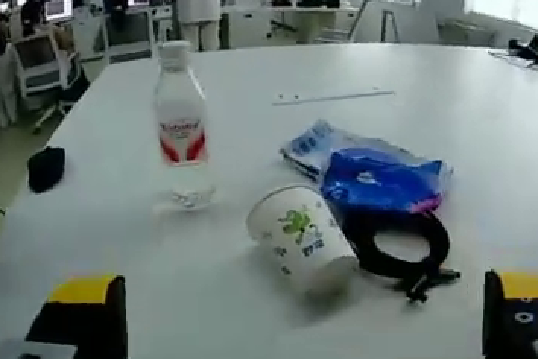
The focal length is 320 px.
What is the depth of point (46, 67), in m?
1.93
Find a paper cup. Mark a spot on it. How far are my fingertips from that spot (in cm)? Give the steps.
Where the fingertips would meet: at (300, 259), depth ≈ 12.4 cm
Paper cup: at (291, 222), depth ≈ 23.9 cm
Forward = object depth − fingertip depth = 23.9 − 12.4 = 11.5 cm
Right of the fingertips ≈ -0.9 cm
Down from the fingertips ≈ 1.6 cm
Straight-line distance = √(forward² + right² + down²) = √(11.5² + (-0.9)² + 1.6²) = 11.6 cm
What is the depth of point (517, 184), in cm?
38.1
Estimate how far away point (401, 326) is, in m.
0.21
